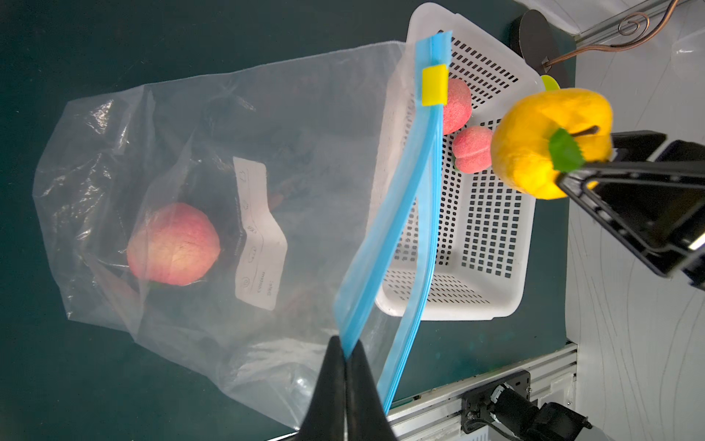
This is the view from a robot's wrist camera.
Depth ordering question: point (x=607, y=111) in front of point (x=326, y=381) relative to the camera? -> no
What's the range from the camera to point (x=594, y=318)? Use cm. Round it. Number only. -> 60
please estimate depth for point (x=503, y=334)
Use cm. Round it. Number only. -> 52
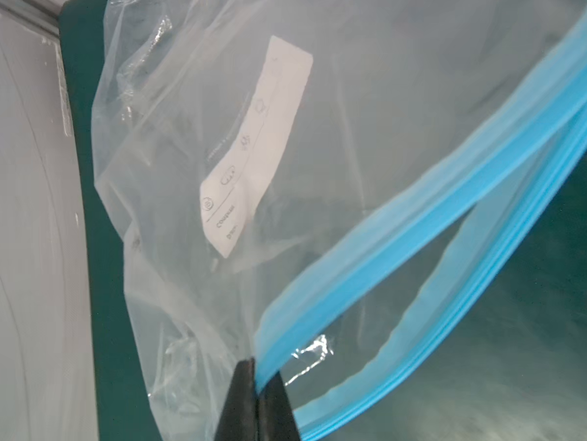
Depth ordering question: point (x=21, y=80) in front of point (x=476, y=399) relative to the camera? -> no
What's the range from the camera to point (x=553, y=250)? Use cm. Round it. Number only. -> 24
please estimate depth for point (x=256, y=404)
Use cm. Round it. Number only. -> 8
